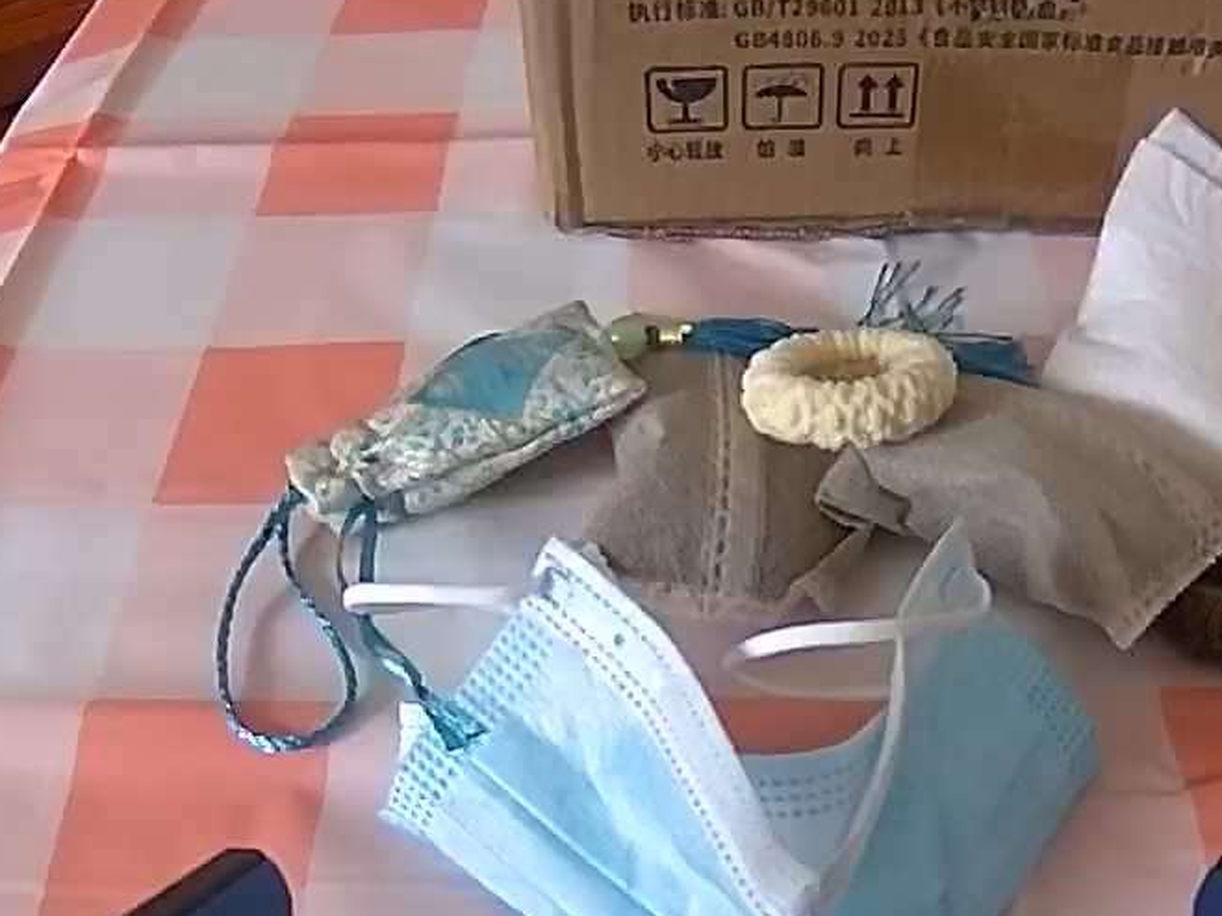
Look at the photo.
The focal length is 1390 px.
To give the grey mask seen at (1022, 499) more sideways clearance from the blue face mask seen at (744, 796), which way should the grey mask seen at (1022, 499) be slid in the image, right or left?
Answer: right
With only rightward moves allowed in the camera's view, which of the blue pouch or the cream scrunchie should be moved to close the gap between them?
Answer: the blue pouch
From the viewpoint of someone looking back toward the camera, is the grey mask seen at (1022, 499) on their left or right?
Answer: left
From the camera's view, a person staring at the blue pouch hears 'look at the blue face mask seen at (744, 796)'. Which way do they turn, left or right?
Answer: right
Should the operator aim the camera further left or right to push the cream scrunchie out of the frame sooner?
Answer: left
